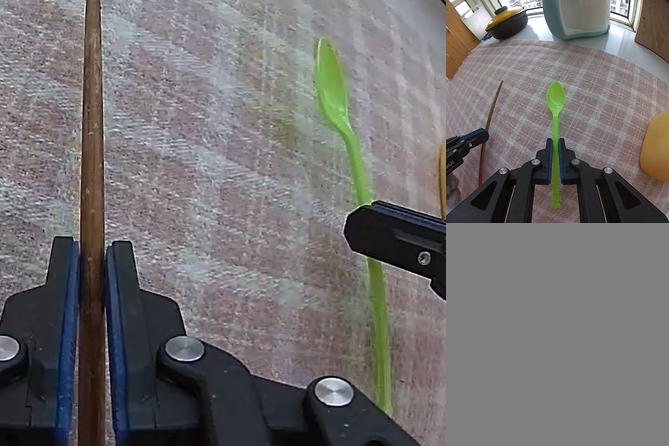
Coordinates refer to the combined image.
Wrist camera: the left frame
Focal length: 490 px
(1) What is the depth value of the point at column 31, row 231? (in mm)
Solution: 132
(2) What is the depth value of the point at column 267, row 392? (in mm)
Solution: 84
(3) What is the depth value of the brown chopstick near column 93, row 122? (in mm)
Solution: 132
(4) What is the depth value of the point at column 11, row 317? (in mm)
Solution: 87
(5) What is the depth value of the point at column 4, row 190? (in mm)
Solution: 129
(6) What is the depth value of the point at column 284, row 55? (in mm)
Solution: 225
